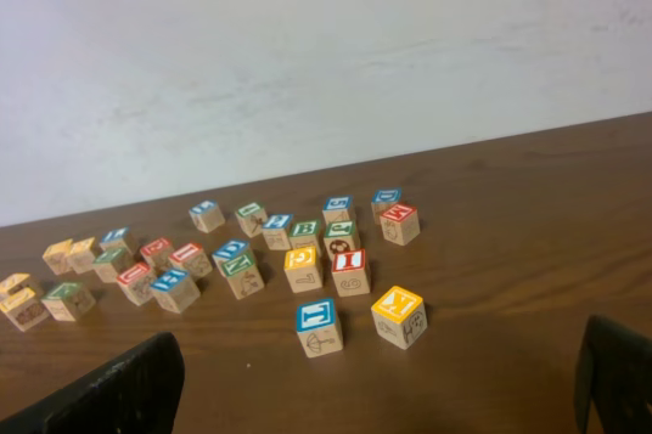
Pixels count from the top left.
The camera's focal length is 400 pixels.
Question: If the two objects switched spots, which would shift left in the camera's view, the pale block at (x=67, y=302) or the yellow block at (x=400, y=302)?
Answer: the yellow block

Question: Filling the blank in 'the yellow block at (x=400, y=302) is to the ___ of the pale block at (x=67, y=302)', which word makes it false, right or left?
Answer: left

